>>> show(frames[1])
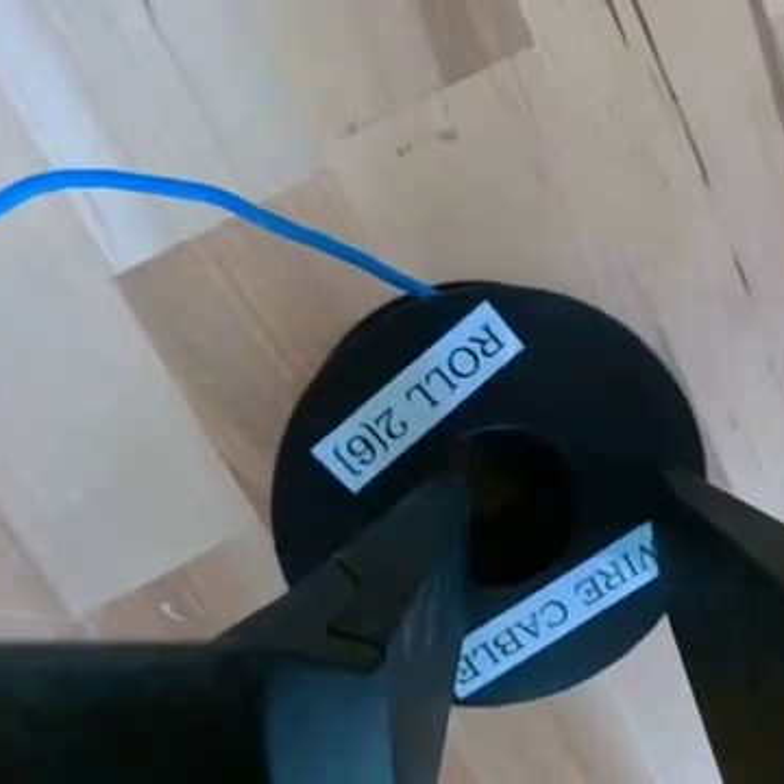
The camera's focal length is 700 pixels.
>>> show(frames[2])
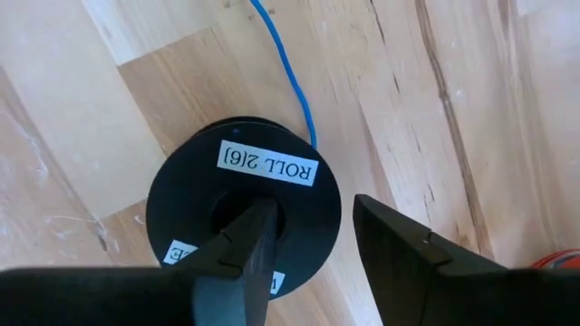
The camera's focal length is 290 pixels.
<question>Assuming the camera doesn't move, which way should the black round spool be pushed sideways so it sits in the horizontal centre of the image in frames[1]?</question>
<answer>Left.</answer>
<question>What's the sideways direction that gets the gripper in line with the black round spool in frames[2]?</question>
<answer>Left.</answer>
